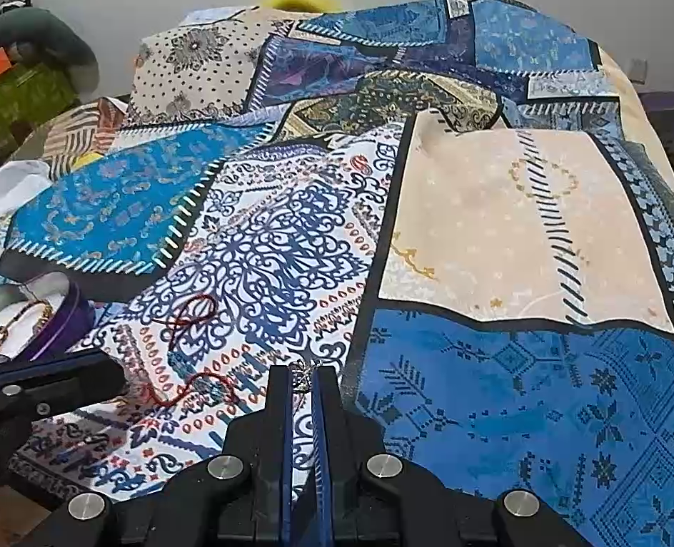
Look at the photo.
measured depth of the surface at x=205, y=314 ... 20.8 centimeters
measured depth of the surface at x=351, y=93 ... 47.2 centimeters
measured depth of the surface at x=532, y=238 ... 24.1 centimeters
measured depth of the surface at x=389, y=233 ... 24.1 centimeters
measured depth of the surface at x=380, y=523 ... 6.9 centimeters
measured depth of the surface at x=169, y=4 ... 130.1 centimeters
